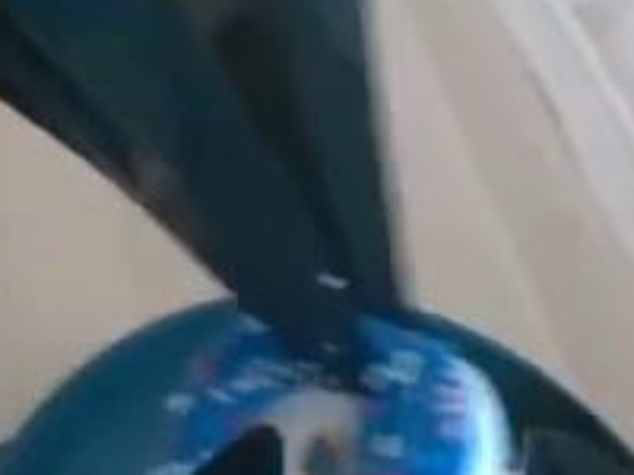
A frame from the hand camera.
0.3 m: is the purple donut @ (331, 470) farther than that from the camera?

no

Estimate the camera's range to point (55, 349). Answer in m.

The depth is 0.269 m.

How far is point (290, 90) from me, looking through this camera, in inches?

Approximately 5.1 in.

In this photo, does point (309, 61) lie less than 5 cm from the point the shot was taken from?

no

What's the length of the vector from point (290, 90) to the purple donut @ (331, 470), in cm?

Roughly 4.8 cm in a straight line.

